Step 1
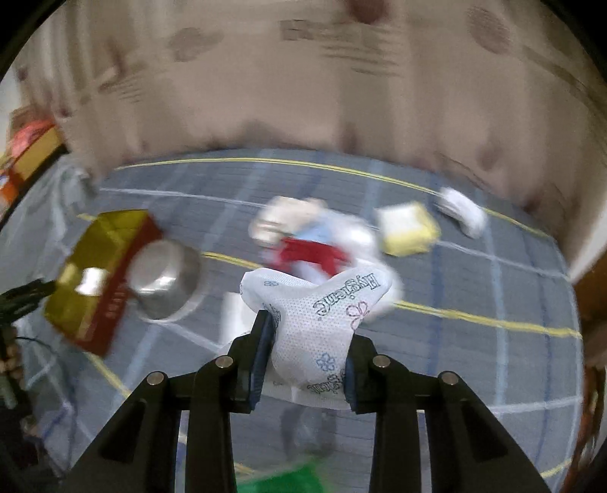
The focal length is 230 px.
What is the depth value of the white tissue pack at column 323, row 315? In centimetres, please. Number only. 9.2
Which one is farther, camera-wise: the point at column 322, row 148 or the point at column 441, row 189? point at column 322, row 148
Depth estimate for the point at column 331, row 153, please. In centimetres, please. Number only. 39.1
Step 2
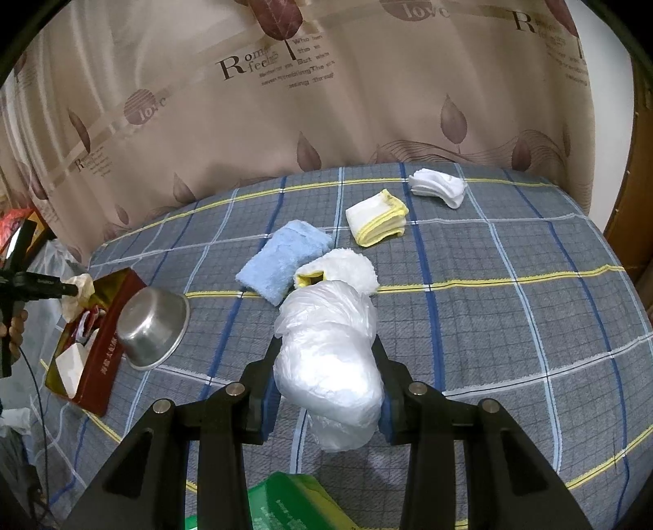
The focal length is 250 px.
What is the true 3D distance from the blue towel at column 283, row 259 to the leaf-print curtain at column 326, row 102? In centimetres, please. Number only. 25.9
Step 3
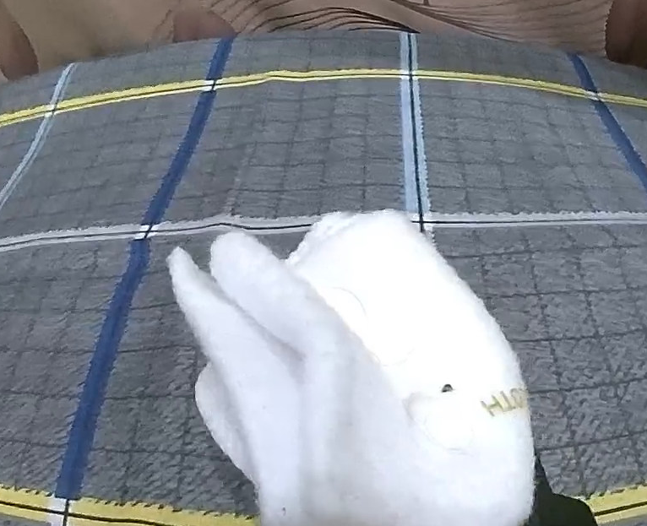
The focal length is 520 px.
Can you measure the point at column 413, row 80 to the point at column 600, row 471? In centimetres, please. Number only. 20.6
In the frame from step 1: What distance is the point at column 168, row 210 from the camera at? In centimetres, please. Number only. 37.1
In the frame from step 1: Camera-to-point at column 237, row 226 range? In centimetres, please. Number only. 32.9
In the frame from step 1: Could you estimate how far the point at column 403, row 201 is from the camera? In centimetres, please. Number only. 33.6
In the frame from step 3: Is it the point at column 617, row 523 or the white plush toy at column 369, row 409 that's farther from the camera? point at column 617, row 523
